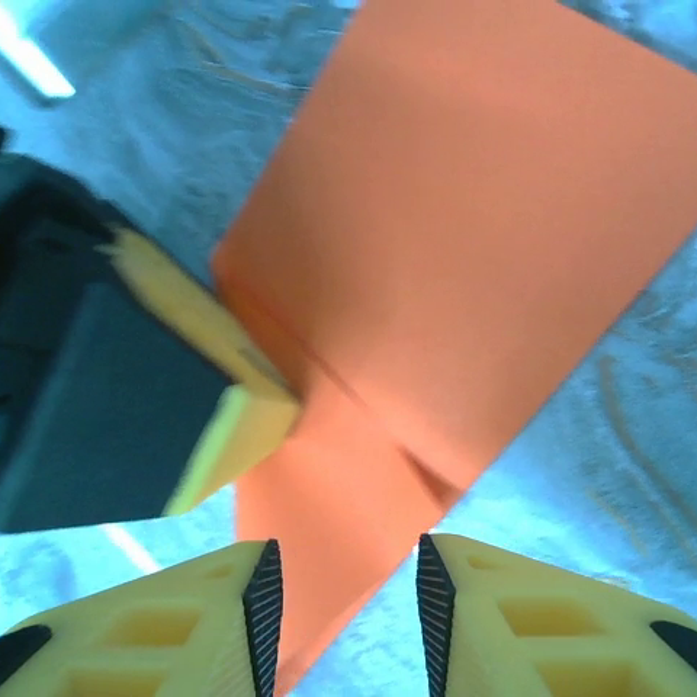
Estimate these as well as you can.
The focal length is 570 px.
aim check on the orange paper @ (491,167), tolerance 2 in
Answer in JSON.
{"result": false}
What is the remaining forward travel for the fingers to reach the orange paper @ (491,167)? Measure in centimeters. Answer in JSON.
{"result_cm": 6.6}
